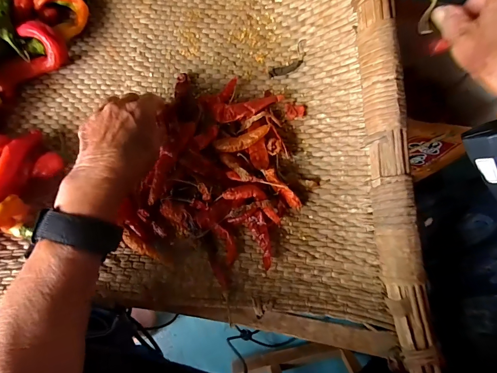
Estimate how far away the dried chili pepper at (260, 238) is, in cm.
35.2
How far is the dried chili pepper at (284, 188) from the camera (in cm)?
36.1
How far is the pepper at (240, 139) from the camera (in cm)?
37.7
